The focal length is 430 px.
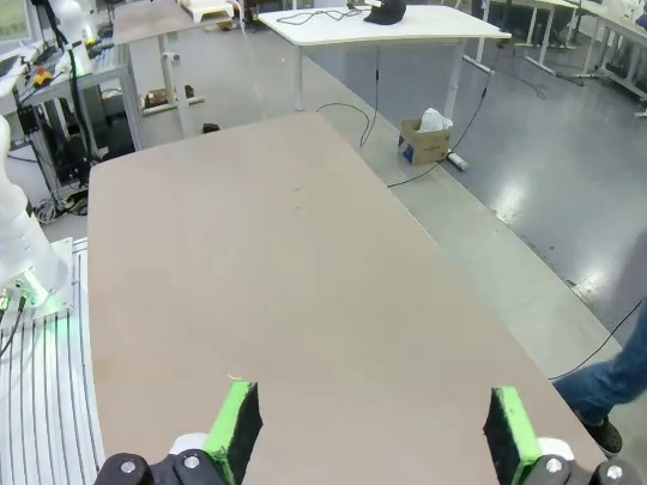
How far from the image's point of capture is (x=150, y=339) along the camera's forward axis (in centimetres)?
60.0

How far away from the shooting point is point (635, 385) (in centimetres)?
91.3

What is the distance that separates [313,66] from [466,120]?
1.591 m

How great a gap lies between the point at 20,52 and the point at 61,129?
79.1cm

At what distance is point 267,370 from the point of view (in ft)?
1.848

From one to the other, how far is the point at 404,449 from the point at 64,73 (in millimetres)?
2339

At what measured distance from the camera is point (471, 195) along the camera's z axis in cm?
234.6

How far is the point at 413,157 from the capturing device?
2.476 metres

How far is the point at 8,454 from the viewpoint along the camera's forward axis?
0.565 metres

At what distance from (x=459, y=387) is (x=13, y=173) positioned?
260.3 centimetres

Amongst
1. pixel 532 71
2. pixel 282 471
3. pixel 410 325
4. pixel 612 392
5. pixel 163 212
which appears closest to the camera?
pixel 282 471

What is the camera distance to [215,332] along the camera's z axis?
0.611 metres

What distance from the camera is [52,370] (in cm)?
70.2

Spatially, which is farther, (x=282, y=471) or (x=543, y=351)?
(x=543, y=351)

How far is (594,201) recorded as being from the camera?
2.352 meters

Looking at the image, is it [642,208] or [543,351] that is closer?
[543,351]

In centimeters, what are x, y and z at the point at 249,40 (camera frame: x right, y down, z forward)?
(-85.4, -230.3, 449.4)

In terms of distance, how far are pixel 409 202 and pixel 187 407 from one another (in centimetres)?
191.7

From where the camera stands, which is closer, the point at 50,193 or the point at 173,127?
the point at 50,193

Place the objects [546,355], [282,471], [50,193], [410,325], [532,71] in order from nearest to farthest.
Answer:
[282,471], [410,325], [546,355], [50,193], [532,71]

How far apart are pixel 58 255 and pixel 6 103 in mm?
1667

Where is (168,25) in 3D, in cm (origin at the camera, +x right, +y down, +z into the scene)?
(-79.8, -110.8, 191.5)

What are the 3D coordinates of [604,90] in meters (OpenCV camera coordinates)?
(3.118, -1.756, 3.906)
